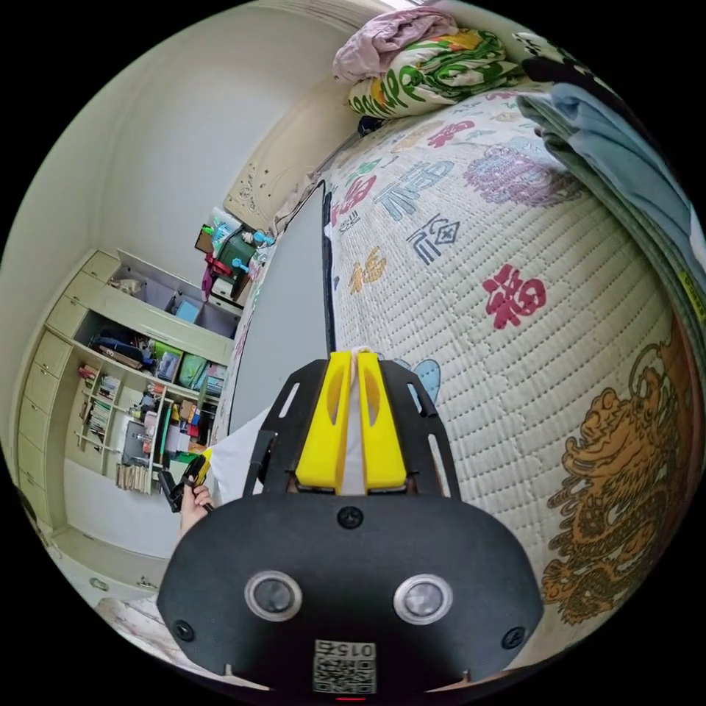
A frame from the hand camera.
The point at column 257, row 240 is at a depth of 2.499 m.
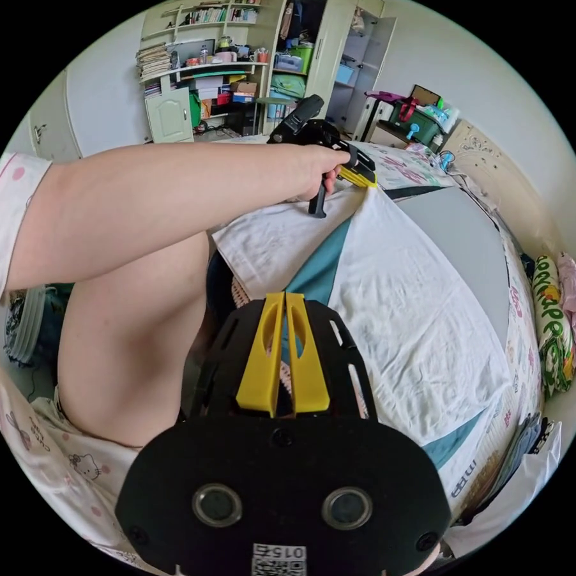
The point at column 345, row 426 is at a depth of 0.045 m.
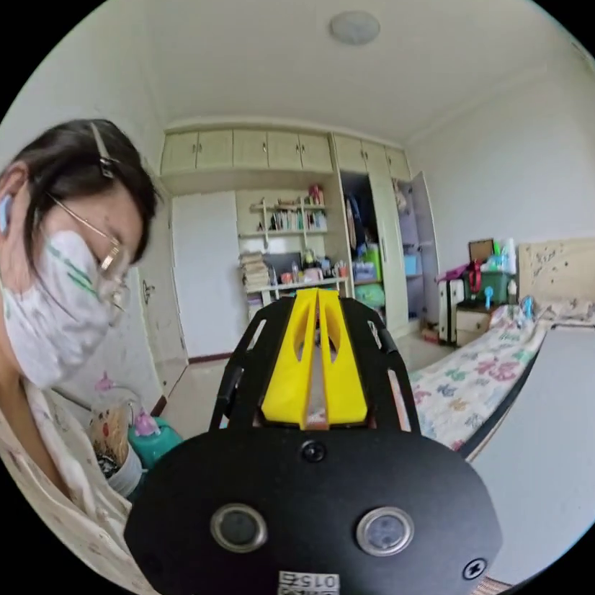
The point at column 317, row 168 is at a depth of 3.543 m.
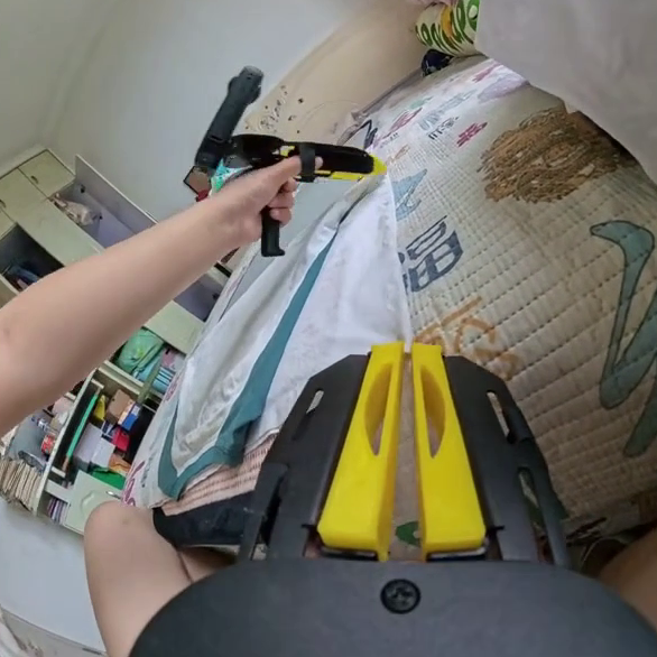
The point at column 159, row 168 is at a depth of 3.925 m.
